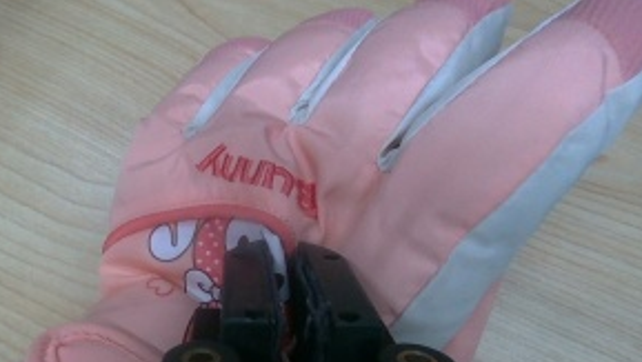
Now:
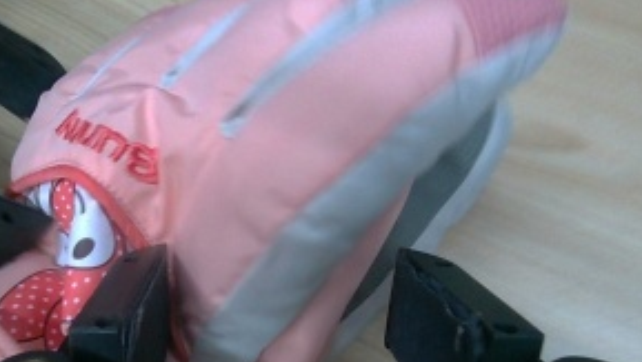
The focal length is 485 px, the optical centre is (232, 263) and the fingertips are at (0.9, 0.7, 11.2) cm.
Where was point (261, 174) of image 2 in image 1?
[426, 200]
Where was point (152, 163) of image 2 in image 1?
[310, 197]
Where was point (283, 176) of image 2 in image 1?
[450, 200]
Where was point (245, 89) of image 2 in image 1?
[397, 124]
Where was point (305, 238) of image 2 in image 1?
[478, 254]
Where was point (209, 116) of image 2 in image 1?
[363, 150]
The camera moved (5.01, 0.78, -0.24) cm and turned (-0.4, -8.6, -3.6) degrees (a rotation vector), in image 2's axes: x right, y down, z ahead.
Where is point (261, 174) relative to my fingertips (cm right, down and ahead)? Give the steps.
In image 1: (426, 200)
Lens distortion: small
Without the rotation = (426, 200) rotated by (0.4, 8.6, 3.6) degrees = (521, 207)
Parallax in x = 521 - 261 = 260 px
Pixels from centre = 521 - 232 = 289 px
Depth = (focal length * move right - pixels from centre * move ahead) / parallax = (485 * 5.01 - 289 * (-0.24)) / 260 = (2429.85 - (-69.36)) / 260 = 2499.21 / 260 = 9.6 cm
Right of the camera = (x - centre x) * depth / focal length = (261 - 232) * 9.6 / 485 = 0.6 cm
Down from the camera = (y - centre y) * depth / focal length = (174 - 263) * 9.6 / 485 = -1.8 cm
From the fingertips = (right, down, depth) - fingertips = (0.6, -1.8, 9.6) - (0.9, 0.7, 11.2) = (-0.3, -2.5, -1.6) cm
Between the fingers? no
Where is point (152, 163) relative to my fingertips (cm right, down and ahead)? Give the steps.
In image 1: (310, 197)
Lens distortion: small
Without the rotation = (310, 197) rotated by (0.4, 8.6, 3.6) degrees = (392, 199)
Parallax in x = 392 - 152 = 240 px
Pixels from centre = 392 - 232 = 160 px
Depth = (focal length * move right - pixels from centre * move ahead) / parallax = (485 * 5.01 - 160 * (-0.24)) / 240 = (2429.85 - (-38.4)) / 240 = 2468.25 / 240 = 10.3 cm
Right of the camera = (x - centre x) * depth / focal length = (152 - 232) * 10.3 / 485 = -1.7 cm
Down from the camera = (y - centre y) * depth / focal length = (163 - 263) * 10.3 / 485 = -2.1 cm
From the fingertips = (right, down, depth) - fingertips = (-1.7, -2.1, 10.3) - (0.9, 0.7, 11.2) = (-2.6, -2.8, -0.9) cm
Between the fingers? no
